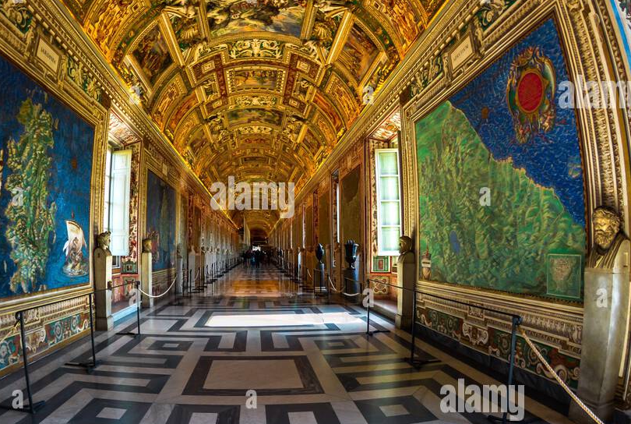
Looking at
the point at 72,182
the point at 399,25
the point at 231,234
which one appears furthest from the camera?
the point at 231,234

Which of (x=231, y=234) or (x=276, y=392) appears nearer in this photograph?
(x=276, y=392)

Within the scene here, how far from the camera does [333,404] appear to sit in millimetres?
4085

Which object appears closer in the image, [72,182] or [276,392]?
[276,392]

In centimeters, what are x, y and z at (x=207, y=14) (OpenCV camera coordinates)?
(-320, -552, 957)

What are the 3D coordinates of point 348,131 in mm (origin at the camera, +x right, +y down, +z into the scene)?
(937, -2892, 13278)

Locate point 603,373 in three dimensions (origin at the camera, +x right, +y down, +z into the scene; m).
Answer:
(2.86, 1.70, 4.07)

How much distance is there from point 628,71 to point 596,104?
0.36m

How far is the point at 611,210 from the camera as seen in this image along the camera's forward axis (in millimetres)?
4252

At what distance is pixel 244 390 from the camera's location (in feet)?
14.2

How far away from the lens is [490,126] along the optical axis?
601 centimetres

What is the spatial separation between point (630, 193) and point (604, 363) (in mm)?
1763

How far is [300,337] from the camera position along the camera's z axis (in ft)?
24.2

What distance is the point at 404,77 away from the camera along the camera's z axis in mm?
8817

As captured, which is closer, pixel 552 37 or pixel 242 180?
pixel 552 37

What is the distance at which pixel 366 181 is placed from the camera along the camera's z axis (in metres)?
12.0

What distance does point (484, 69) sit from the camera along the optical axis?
6226 mm

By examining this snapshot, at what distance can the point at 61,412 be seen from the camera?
3.29 m

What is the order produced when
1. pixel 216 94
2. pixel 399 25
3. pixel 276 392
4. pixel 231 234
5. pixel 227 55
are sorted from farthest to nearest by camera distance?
pixel 231 234
pixel 216 94
pixel 227 55
pixel 399 25
pixel 276 392

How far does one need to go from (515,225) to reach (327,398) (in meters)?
3.56

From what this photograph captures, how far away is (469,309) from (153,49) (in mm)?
10099

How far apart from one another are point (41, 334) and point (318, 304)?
354 inches

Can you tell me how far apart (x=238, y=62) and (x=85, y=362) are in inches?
446
